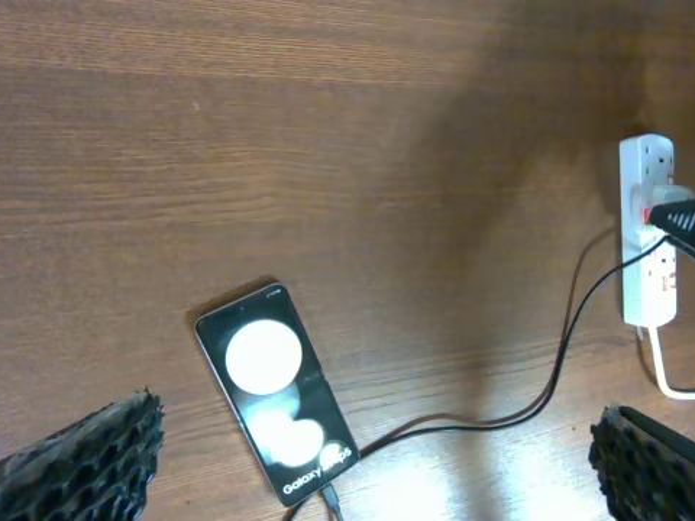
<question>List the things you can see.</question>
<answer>I can see a smartphone, black cables, a white power strip with a black plug in it and a white cord, a wooden surface, and two black textured gripper fingers.</answer>
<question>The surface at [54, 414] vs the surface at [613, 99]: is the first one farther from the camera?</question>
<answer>no</answer>
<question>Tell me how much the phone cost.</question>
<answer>I can't tell the phone's price from the photo.</answer>
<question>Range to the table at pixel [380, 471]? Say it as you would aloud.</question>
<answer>forty centimetres</answer>
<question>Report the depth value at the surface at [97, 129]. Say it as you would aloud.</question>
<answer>thirty-three centimetres</answer>
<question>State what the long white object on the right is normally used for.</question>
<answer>Supplying power to several plugs</answer>
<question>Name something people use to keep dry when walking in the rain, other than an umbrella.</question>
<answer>A raincoat</answer>
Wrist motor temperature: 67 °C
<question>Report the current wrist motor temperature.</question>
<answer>The wrist motor temperature is 67 °C.</answer>
